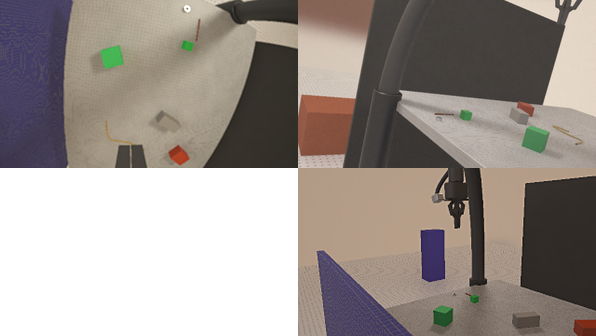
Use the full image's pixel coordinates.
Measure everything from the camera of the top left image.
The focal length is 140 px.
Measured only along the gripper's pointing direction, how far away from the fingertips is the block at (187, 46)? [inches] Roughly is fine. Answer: 12in.
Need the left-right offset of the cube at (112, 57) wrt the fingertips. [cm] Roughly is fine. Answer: 4cm left.
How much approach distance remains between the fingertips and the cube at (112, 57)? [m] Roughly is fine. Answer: 0.27m.
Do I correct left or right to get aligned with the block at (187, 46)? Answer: Right.
